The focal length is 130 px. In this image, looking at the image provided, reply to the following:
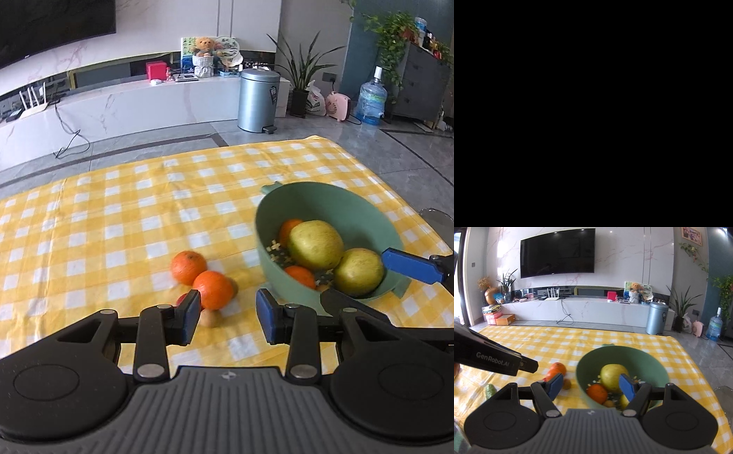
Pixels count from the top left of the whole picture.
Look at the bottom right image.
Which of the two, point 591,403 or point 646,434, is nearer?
point 646,434

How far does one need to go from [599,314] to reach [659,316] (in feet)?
2.640

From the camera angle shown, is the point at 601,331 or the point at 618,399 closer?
the point at 618,399

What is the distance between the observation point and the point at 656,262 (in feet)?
4.863

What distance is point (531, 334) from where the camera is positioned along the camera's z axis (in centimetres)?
57.3

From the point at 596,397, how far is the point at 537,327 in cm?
52.1

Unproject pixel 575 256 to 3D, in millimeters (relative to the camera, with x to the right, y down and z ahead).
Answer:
(-230, -1243, 1524)

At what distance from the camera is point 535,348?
47.0 centimetres

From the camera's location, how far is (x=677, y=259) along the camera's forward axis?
1.386 metres

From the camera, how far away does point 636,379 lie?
336mm

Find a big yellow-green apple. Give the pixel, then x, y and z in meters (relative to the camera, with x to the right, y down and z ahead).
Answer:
(613, 377), at (0.044, 0.064, 0.250)

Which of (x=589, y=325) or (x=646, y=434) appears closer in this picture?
(x=646, y=434)

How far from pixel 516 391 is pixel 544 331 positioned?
565 millimetres

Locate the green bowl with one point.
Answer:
(651, 365)

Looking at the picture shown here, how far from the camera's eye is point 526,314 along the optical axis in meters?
1.891

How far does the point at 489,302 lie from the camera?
1.819 m

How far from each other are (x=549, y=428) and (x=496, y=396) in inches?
1.79

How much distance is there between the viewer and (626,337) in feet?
1.842

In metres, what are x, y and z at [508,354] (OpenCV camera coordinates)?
(-0.072, 0.008, 0.097)
